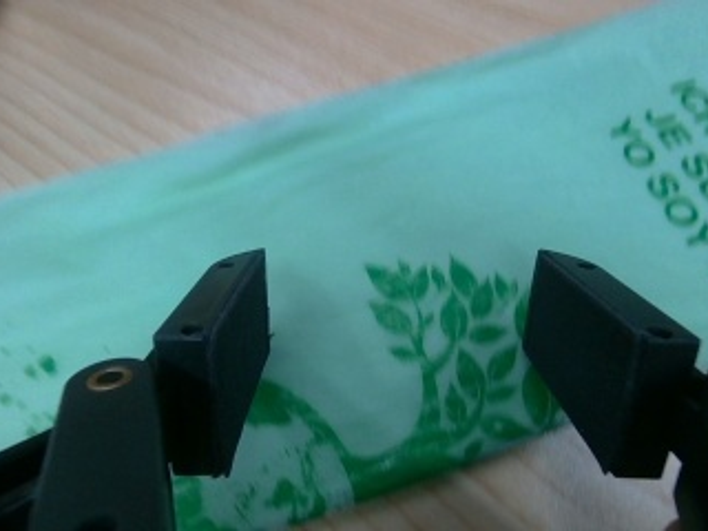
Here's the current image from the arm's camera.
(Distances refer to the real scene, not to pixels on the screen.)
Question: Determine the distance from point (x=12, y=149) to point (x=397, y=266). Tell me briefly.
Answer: Around 4.6 inches.

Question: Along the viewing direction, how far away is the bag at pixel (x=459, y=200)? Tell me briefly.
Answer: Around 5.0 inches.

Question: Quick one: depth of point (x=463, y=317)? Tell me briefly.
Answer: Depth: 4.5 inches.

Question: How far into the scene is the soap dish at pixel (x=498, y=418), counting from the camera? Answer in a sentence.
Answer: I can't find the soap dish in this picture.

